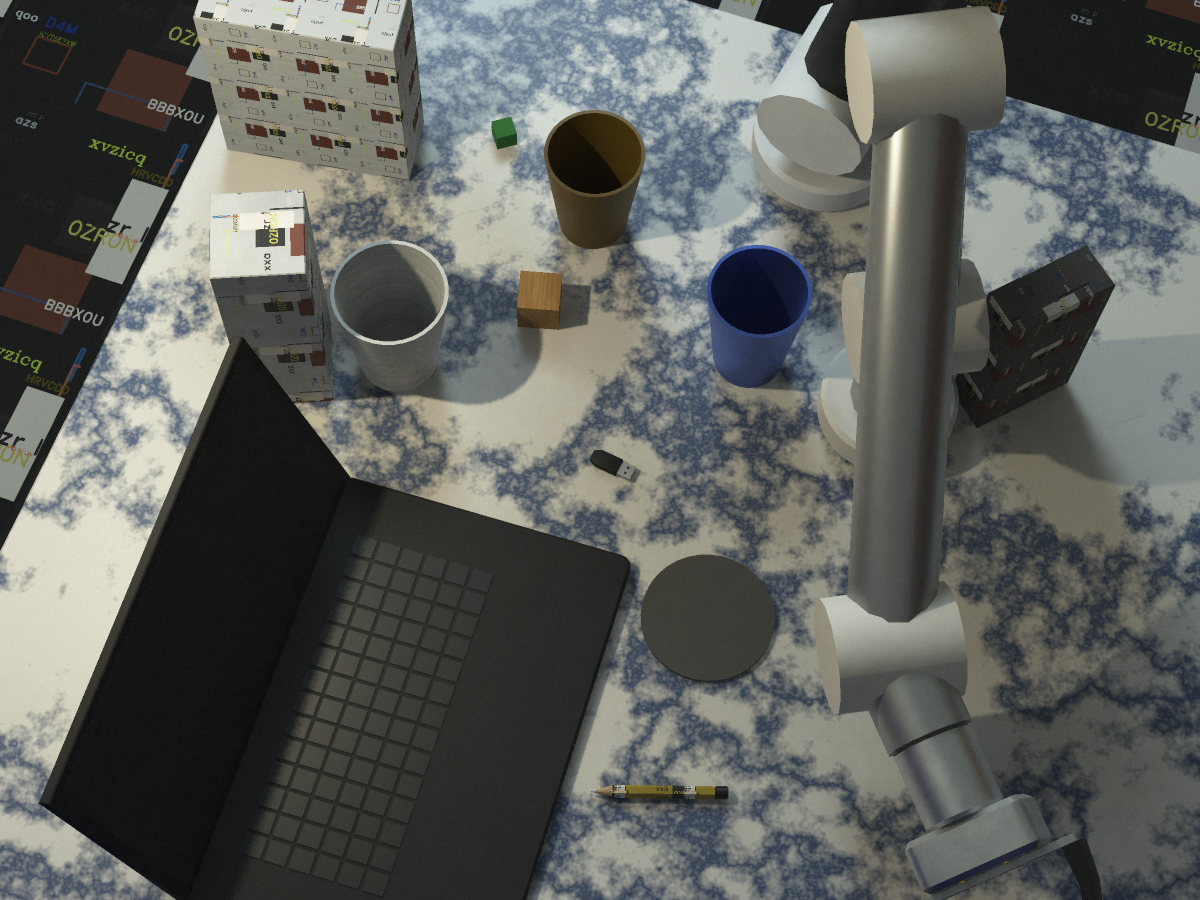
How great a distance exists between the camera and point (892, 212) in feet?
4.915

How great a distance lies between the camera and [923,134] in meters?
1.484

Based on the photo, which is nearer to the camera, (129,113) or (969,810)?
(969,810)

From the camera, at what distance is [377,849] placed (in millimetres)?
1618

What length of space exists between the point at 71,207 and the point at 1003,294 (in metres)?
1.514

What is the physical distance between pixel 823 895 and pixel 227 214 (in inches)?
26.16

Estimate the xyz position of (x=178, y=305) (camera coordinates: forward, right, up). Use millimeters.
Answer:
(1812, -348, 119)

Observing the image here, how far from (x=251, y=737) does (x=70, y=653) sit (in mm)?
161

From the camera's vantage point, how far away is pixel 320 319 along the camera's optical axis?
169.4cm

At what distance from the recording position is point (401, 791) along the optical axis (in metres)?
1.636

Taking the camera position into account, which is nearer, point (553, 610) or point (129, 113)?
point (553, 610)

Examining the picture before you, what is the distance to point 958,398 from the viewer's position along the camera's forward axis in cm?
175.5

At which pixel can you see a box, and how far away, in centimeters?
(273, 287), 159.7 centimeters

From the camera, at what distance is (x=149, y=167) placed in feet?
9.218

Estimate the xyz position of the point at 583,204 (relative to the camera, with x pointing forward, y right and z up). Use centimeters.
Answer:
(175.4, -1.3, 19.6)

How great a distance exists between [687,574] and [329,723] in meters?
0.300

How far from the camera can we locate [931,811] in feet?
4.991

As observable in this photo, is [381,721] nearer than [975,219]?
Yes
